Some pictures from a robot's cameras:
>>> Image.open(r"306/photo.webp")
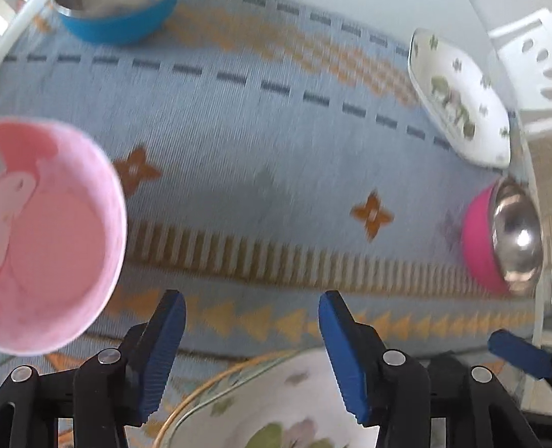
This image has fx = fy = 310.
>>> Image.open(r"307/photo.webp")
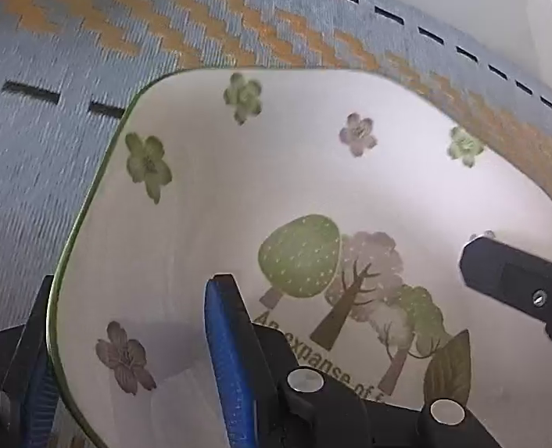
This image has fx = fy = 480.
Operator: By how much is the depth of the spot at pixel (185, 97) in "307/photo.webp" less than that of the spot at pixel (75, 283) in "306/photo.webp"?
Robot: 42 mm.
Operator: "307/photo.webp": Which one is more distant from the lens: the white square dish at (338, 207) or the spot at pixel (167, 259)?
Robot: The white square dish at (338, 207).
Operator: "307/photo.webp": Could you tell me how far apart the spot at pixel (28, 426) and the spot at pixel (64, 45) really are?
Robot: 183 mm.
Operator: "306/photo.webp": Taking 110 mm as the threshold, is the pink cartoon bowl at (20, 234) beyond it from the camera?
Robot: Yes.
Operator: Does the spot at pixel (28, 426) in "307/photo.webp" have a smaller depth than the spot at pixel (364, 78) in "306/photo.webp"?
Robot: Yes.
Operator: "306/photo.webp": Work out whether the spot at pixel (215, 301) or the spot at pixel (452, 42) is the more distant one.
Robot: The spot at pixel (452, 42).
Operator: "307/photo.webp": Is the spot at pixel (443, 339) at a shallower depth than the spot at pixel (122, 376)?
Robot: No.
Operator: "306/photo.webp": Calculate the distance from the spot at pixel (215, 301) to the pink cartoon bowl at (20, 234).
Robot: 156 mm.
